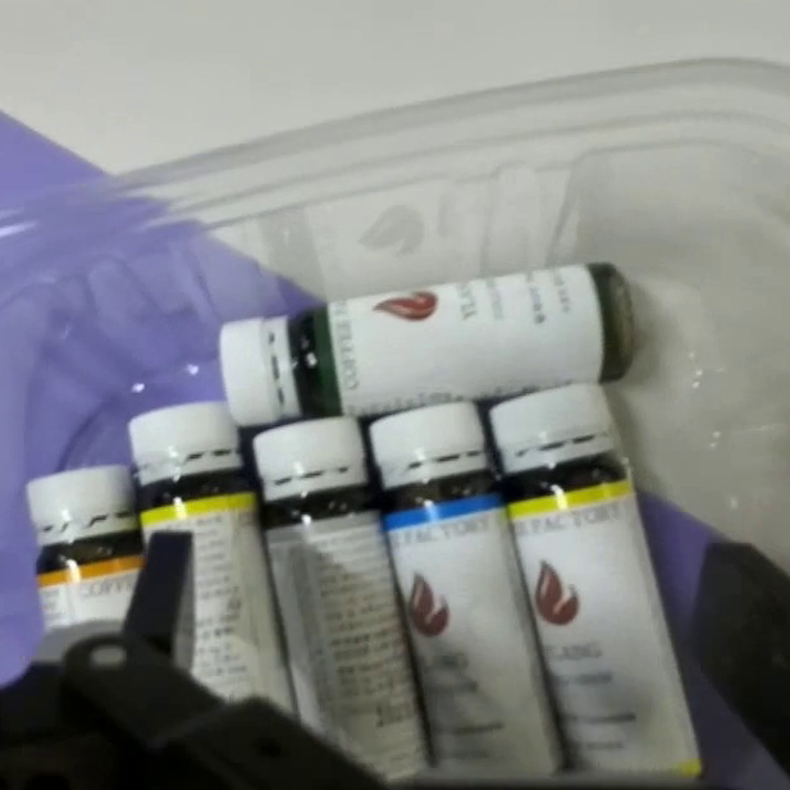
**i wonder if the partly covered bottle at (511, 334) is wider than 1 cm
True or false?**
true

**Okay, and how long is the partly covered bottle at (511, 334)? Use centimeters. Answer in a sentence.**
The length of the partly covered bottle at (511, 334) is about 8.0 cm.

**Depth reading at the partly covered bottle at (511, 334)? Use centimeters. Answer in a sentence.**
The camera sees the partly covered bottle at (511, 334) at a depth of 17.9 cm.

